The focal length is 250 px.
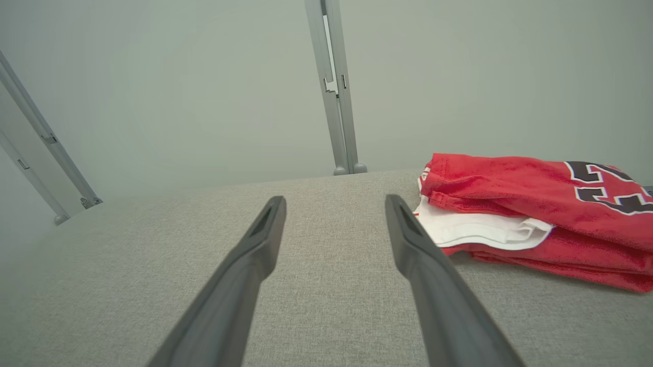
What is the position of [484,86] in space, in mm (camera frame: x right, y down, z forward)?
(322, -192, 504)

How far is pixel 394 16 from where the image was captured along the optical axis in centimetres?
45.6

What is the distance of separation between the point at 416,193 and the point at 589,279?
19.0cm

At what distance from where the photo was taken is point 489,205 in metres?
0.238

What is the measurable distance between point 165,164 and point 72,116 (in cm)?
26.7

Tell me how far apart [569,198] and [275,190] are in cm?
36.3

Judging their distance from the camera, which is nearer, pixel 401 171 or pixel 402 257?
pixel 402 257

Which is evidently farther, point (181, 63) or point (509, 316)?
point (181, 63)

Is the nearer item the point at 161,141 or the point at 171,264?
the point at 171,264

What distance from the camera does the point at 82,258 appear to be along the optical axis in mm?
341

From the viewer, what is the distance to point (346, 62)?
1.650 ft

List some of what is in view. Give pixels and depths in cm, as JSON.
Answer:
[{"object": "garment", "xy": [531, 204], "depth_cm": 21.2}]

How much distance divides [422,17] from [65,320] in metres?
0.671

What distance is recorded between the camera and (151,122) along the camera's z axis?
2.012 ft

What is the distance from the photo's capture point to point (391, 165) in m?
0.613

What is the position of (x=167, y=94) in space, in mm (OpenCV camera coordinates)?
(-369, -203, 575)

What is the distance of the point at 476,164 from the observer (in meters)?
0.274

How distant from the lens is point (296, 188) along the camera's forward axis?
41.2cm
